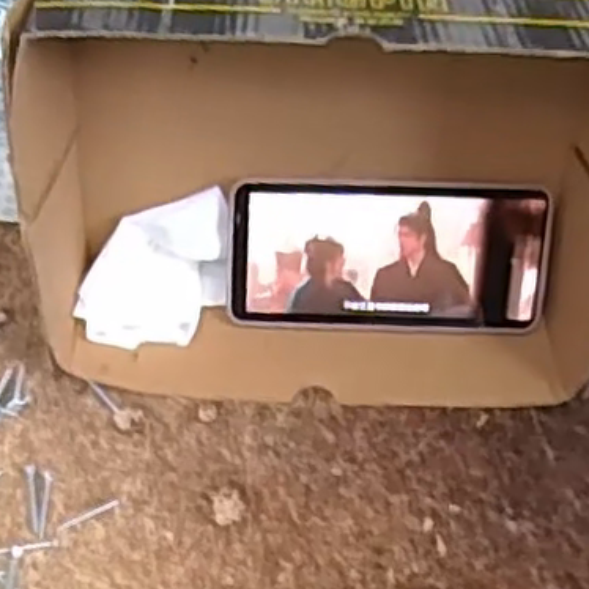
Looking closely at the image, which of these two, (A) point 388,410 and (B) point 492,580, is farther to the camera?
(A) point 388,410

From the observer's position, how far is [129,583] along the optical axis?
1.411 ft

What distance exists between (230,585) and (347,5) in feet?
0.829

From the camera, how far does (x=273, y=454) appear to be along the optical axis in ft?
1.596

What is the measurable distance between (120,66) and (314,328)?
0.553ft

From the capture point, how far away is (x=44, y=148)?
0.447 metres

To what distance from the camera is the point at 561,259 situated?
543 mm

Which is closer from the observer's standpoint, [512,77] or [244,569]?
[244,569]

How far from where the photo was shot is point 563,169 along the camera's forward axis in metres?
0.533

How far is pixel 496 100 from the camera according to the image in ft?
1.674

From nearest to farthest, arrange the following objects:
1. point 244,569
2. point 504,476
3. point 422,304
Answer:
1. point 244,569
2. point 504,476
3. point 422,304

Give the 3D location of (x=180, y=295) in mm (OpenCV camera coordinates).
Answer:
(-62, 1, 536)

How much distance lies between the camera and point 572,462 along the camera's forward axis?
50.1 centimetres

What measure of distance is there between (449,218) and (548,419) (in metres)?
0.115

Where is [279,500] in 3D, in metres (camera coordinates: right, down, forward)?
(-0.007, 0.098, 0.468)

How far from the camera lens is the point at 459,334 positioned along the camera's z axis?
54.2cm

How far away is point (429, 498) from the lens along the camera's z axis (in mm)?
475

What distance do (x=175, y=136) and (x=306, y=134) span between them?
0.067 m

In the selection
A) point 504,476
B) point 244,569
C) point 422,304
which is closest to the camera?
point 244,569

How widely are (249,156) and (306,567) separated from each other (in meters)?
0.213

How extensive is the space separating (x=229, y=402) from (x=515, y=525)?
0.494 ft

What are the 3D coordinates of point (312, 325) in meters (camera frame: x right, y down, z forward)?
(0.009, 0.017, 0.541)
